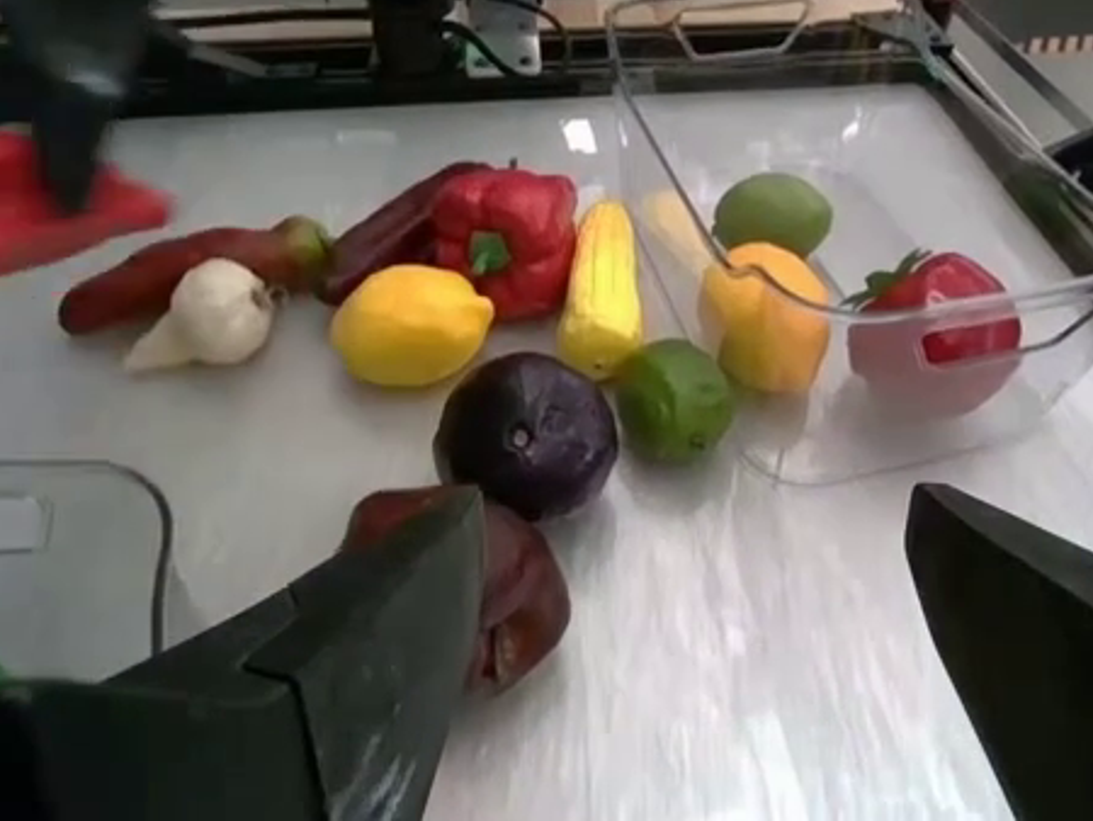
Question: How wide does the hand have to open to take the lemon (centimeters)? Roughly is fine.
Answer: 7 cm

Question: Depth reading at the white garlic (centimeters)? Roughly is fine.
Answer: 36 cm

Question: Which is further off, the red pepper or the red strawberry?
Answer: the red pepper

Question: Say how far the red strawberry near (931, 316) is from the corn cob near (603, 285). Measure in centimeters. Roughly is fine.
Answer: 16 cm

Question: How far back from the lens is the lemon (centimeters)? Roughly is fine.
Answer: 34 cm

